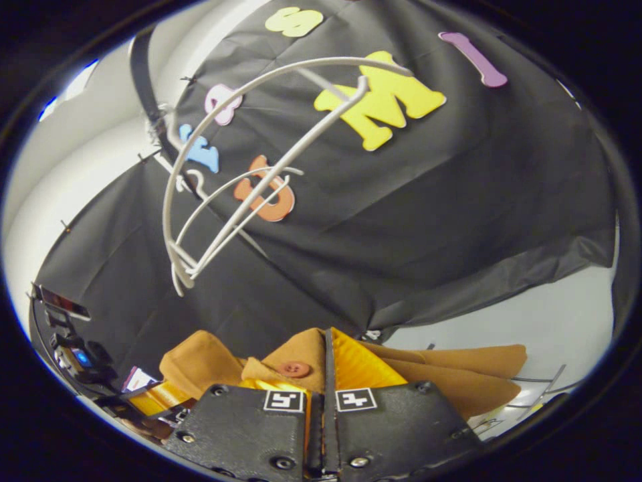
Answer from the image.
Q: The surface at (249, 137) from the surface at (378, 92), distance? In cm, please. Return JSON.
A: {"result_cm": 58.7}
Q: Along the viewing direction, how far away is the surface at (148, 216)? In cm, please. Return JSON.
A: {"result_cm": 81.6}
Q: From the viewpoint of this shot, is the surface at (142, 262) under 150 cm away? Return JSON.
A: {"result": true}
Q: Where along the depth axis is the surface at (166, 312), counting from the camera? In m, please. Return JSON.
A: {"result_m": 0.979}
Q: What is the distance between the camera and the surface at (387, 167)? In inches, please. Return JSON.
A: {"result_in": 26.3}
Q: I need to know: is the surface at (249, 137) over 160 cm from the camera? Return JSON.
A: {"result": false}
